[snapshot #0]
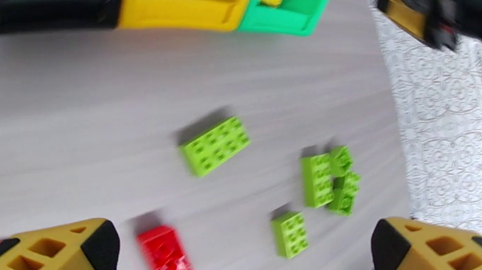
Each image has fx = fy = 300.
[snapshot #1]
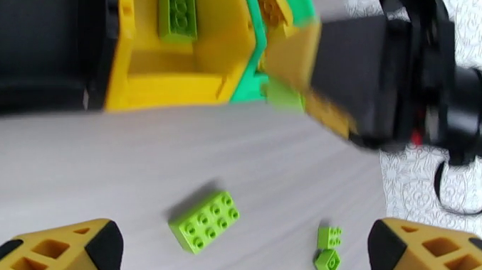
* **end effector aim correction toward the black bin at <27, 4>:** 174mm left / 67mm up
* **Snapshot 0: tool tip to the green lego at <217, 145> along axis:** 164mm
